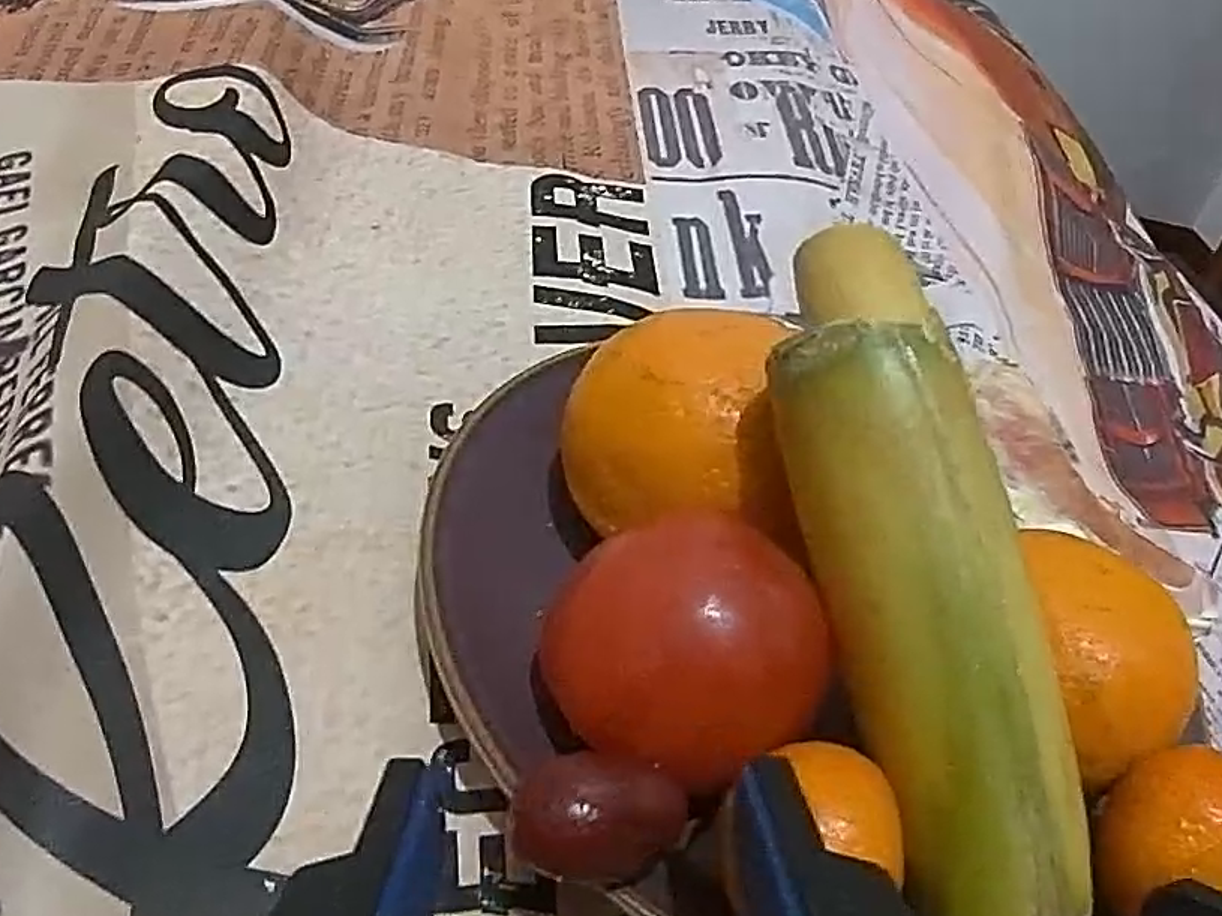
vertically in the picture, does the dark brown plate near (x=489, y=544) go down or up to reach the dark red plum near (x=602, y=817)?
down

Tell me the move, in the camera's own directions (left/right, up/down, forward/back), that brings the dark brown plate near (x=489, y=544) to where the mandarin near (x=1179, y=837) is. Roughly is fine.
right by 12 centimetres, down by 5 centimetres and back by 5 centimetres

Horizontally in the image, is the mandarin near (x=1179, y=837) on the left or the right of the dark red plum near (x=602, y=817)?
right

